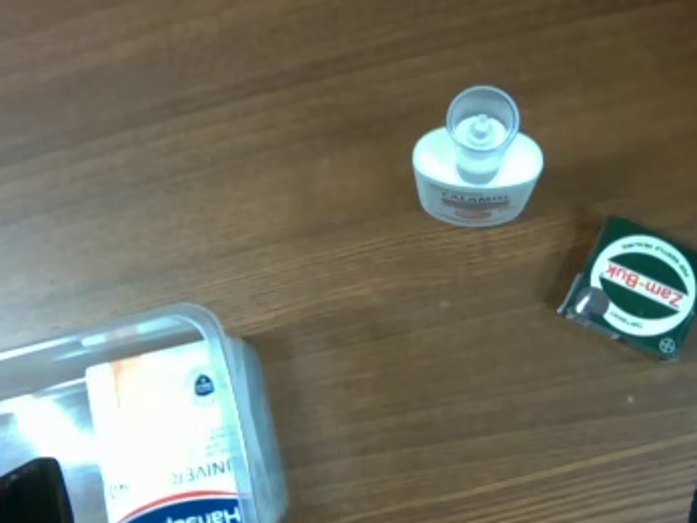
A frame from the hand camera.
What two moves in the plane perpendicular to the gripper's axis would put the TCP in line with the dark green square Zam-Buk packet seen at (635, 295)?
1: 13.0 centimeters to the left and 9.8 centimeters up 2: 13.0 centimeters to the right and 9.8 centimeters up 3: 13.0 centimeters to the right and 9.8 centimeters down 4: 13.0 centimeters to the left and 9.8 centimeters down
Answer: 3
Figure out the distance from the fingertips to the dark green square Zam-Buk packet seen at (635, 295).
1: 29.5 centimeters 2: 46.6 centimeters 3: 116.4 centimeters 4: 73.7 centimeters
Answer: 1
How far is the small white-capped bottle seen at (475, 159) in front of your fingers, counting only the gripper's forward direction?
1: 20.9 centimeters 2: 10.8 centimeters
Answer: 1
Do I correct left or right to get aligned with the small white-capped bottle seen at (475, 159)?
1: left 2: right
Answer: 2
